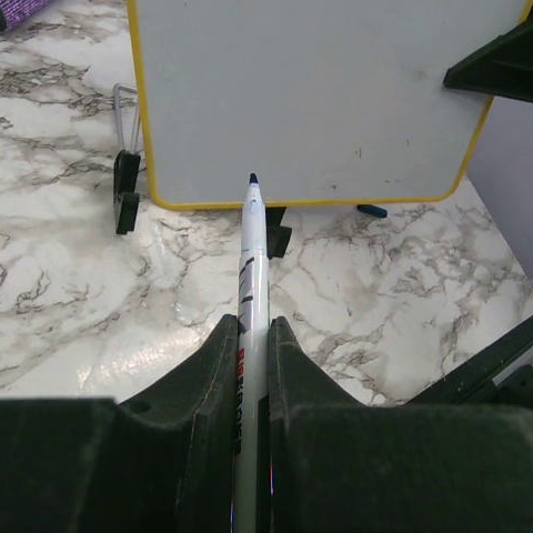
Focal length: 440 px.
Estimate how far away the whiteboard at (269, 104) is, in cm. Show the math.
Physical size ~ 29.6 cm
Opposite edges: (140, 104), (488, 104)
Apparent size = 488 - 140 = 348 px
Distance from the camera = focal length * physical size / apparent size = 440 * 29.6 / 348 = 37.4 cm
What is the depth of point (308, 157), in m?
0.386
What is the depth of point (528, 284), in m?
0.698
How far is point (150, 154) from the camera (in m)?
0.357
